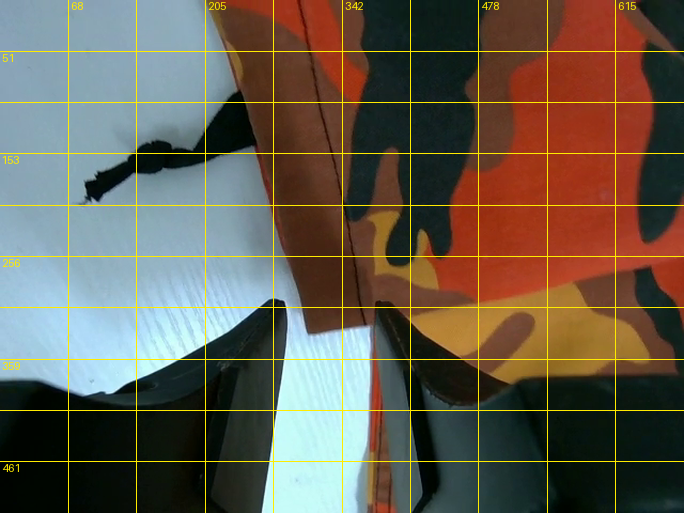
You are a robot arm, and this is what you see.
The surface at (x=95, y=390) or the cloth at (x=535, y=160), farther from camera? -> the surface at (x=95, y=390)
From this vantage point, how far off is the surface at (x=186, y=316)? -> 6.5 in
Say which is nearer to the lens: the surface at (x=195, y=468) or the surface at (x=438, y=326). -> the surface at (x=195, y=468)
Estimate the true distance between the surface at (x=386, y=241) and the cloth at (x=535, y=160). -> 2.4 in
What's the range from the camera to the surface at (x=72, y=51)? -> 5.0 in
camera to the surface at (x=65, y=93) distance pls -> 5.1 in
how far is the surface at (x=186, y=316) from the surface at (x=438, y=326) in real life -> 4.0 in
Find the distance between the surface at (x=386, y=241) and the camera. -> 6.2 in
